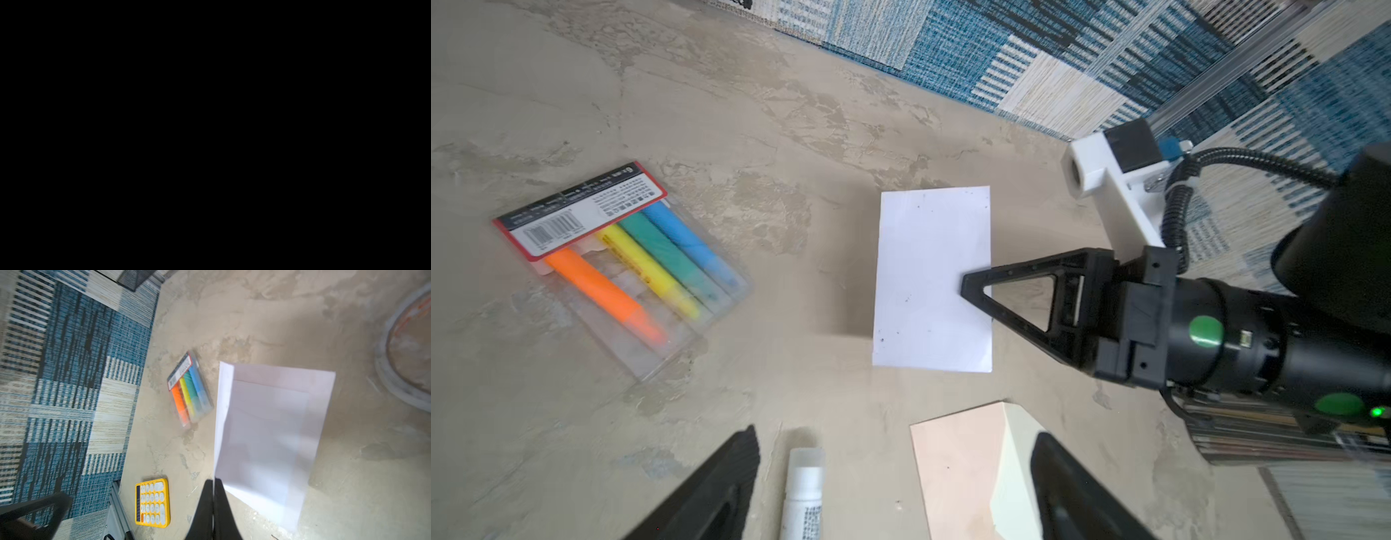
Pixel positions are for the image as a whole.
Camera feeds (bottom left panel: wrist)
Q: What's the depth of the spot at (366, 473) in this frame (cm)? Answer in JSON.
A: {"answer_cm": 12.9}
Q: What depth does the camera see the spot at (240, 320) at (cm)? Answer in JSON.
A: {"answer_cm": 25.0}
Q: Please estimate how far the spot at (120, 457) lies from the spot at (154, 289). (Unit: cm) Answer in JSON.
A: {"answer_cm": 61.7}
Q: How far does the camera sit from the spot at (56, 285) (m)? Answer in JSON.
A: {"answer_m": 0.409}
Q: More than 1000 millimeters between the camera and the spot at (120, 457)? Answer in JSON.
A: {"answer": false}
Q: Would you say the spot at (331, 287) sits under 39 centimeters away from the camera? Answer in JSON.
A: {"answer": true}
